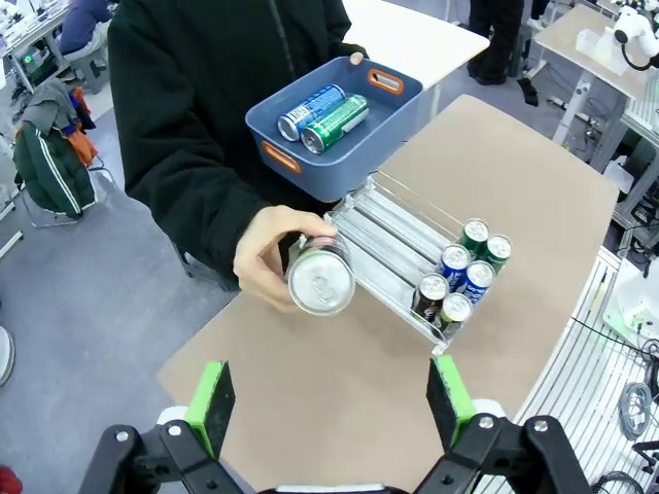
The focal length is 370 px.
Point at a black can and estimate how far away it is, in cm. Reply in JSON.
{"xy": [430, 290], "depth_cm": 61.9}
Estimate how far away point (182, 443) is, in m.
0.09
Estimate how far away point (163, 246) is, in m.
1.90
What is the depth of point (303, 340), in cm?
71.4
